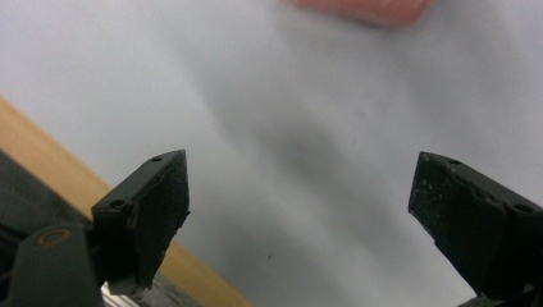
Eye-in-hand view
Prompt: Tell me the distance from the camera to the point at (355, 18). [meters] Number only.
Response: 0.117

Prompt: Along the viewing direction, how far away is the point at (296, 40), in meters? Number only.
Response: 0.121

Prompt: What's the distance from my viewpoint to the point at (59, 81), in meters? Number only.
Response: 0.131

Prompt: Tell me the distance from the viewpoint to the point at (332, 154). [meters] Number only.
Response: 0.140

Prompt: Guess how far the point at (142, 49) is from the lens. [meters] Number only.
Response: 0.125

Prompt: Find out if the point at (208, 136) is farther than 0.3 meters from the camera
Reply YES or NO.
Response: NO.

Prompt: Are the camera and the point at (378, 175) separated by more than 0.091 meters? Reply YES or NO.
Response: YES.

